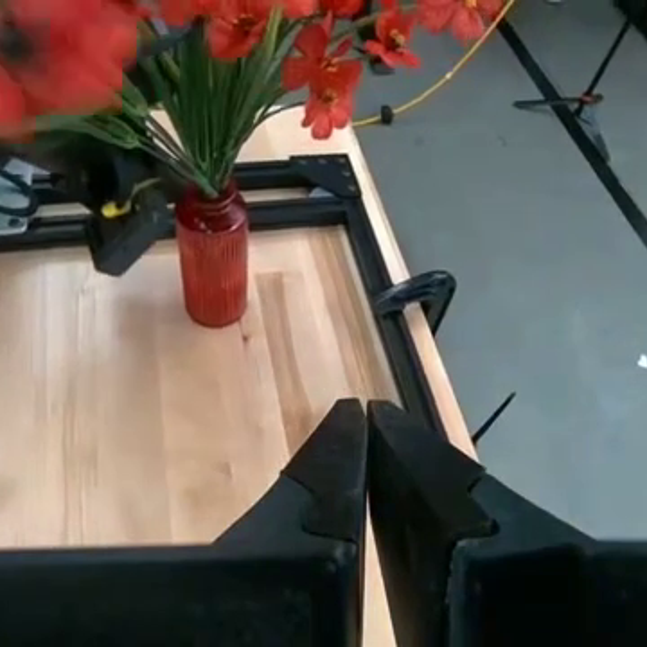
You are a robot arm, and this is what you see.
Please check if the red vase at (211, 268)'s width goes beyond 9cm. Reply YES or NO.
NO

